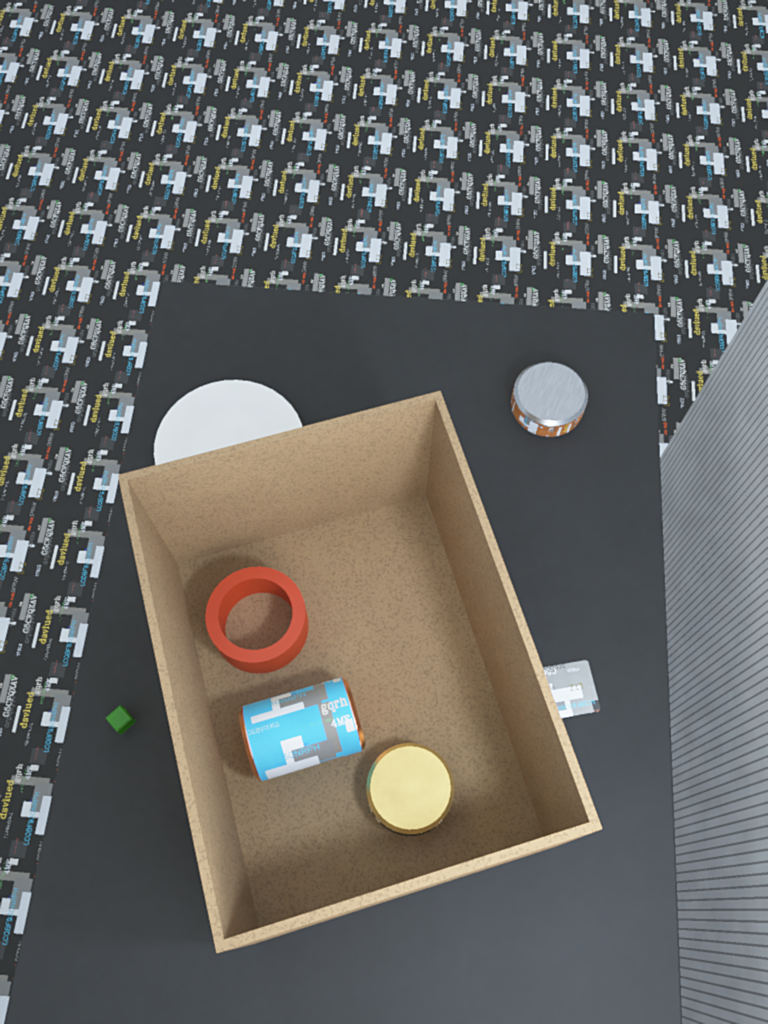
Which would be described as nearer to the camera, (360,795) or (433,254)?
(360,795)

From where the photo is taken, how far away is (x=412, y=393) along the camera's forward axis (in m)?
1.116

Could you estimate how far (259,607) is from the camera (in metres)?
1.009

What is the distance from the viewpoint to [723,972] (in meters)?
1.080

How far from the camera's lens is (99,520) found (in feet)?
6.393

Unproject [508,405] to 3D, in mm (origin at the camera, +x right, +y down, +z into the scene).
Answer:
(147, -126, 1109)

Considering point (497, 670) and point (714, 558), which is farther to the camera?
point (714, 558)

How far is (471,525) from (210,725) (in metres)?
0.332

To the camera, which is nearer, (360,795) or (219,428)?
(360,795)

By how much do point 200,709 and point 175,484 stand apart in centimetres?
21.6

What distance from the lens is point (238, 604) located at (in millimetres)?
1010

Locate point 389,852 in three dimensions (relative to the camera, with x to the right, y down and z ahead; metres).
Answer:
(0.005, 0.331, 0.912)

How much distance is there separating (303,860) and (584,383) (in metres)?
0.602

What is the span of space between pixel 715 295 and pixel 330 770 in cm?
165.8

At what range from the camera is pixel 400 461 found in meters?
0.959

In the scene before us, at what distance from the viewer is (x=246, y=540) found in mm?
1027

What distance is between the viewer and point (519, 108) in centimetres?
239.2

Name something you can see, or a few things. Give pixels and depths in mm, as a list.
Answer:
- cube (120, 719): 946 mm
